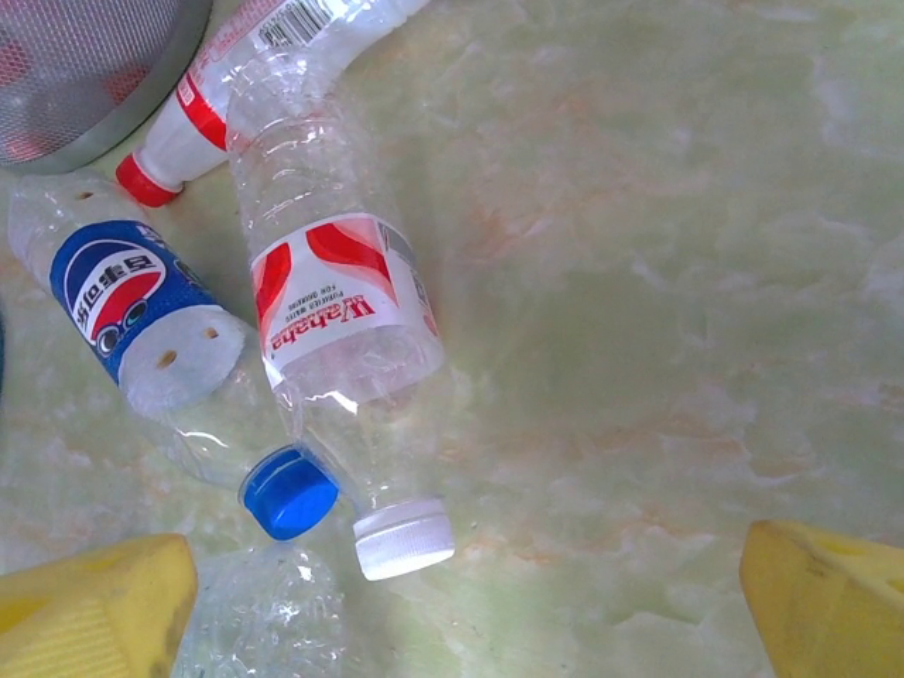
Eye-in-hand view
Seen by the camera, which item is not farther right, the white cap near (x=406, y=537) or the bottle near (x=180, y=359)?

the bottle

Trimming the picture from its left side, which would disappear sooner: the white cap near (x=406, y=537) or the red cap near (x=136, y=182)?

the red cap

